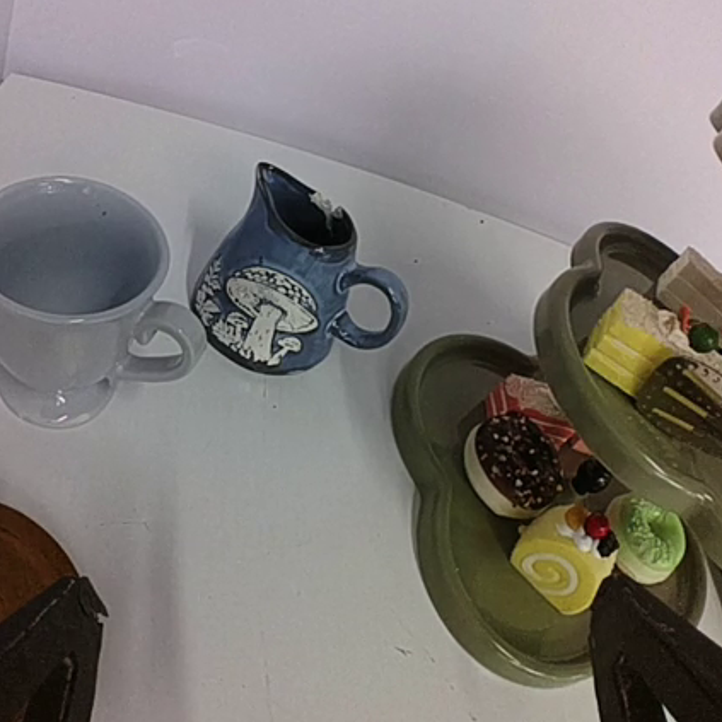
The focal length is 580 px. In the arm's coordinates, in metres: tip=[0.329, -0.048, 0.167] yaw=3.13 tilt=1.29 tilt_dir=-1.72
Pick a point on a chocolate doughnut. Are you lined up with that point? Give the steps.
Chocolate doughnut: pixel (516, 461)
Where the gripper would land if it went straight down: (179, 711)
Offset right in the picture ~ 0.170 m
Offset up in the picture ~ 0.151 m
Picture right, in the arm's axes = (cos(yaw), sin(yaw)) = (cos(3.13), sin(3.13)) = (-1.000, 0.012)
Picture up, in the arm's axes = (-sin(yaw), cos(yaw)) = (-0.012, -1.000)
Move = offset right * picture right + offset up * picture up = 0.170 * (-1.000, 0.012) + 0.151 * (-0.012, -1.000) = (-0.172, -0.149) m
Goal = tip + move = (0.329, -0.048) + (-0.172, -0.149) = (0.157, -0.197) m
Length of the move = sqrt((-0.172)**2 + (-0.149)**2) = 0.228 m
Lined up (within 0.02 m)? 0.228 >= 0.02, so no
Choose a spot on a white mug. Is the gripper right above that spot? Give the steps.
White mug: pixel (67, 294)
Where the gripper would land if it went straight down: (179, 711)
Offset right in the picture ~ -0.095 m
Offset up in the picture ~ 0.167 m
Picture right, in the arm's axes = (cos(yaw), sin(yaw)) = (cos(3.13), sin(3.13)) = (-1.000, 0.012)
Picture up, in the arm's axes = (-sin(yaw), cos(yaw)) = (-0.012, -1.000)
Move = offset right * picture right + offset up * picture up = -0.095 * (-1.000, 0.012) + 0.167 * (-0.012, -1.000) = (0.093, -0.168) m
Goal = tip + move = (0.329, -0.048) + (0.093, -0.168) = (0.422, -0.216) m
Length of the move = sqrt(0.093**2 + (-0.168)**2) = 0.192 m
Lined up (within 0.02 m)? 0.192 >= 0.02, so no
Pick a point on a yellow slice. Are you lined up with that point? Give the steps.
Yellow slice: pixel (630, 342)
Where the gripper would land if it went straight down: (179, 711)
Offset right in the picture ~ 0.135 m
Offset up in the picture ~ 0.128 m
Picture right, in the arm's axes = (cos(yaw), sin(yaw)) = (cos(3.13), sin(3.13)) = (-1.000, 0.012)
Picture up, in the arm's axes = (-sin(yaw), cos(yaw)) = (-0.012, -1.000)
Move = offset right * picture right + offset up * picture up = 0.135 * (-1.000, 0.012) + 0.128 * (-0.012, -1.000) = (-0.137, -0.126) m
Goal = tip + move = (0.329, -0.048) + (-0.137, -0.126) = (0.192, -0.174) m
Length of the move = sqrt((-0.137)**2 + (-0.126)**2) = 0.186 m
Lined up (within 0.02 m)? 0.186 >= 0.02, so no
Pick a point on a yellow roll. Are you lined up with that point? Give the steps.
Yellow roll: pixel (565, 547)
Where the gripper would land if it went straight down: (179, 711)
Offset right in the picture ~ 0.187 m
Offset up in the picture ~ 0.092 m
Picture right, in the arm's axes = (cos(yaw), sin(yaw)) = (cos(3.13), sin(3.13)) = (-1.000, 0.012)
Picture up, in the arm's axes = (-sin(yaw), cos(yaw)) = (-0.012, -1.000)
Move = offset right * picture right + offset up * picture up = 0.187 * (-1.000, 0.012) + 0.092 * (-0.012, -1.000) = (-0.188, -0.090) m
Goal = tip + move = (0.329, -0.048) + (-0.188, -0.090) = (0.141, -0.138) m
Length of the move = sqrt((-0.188)**2 + (-0.090)**2) = 0.208 m
Lined up (within 0.02 m)? 0.208 >= 0.02, so no
